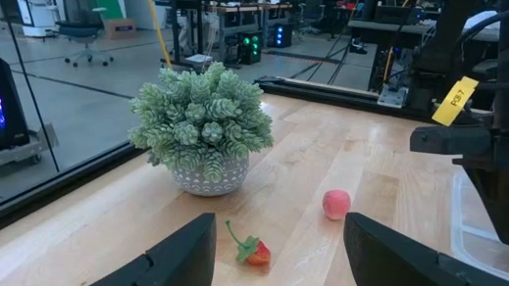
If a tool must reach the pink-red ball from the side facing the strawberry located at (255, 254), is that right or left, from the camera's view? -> left
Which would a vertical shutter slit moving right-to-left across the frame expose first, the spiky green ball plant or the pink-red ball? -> the pink-red ball
